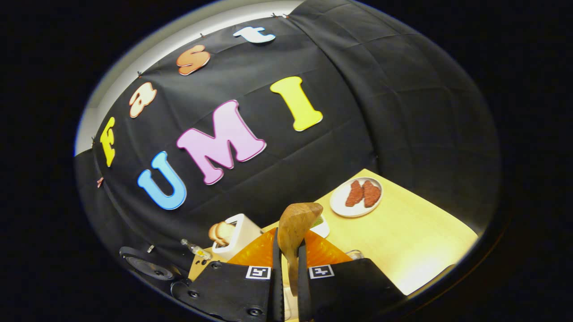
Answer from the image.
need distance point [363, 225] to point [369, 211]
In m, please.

Approx. 0.054 m.

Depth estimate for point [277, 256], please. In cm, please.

Approx. 8.1 cm.

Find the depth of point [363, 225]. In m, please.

Approx. 0.367 m.

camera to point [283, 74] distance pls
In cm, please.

Approx. 62.5 cm.

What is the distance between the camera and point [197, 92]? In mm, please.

Approx. 514 mm.

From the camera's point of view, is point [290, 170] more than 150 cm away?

No.

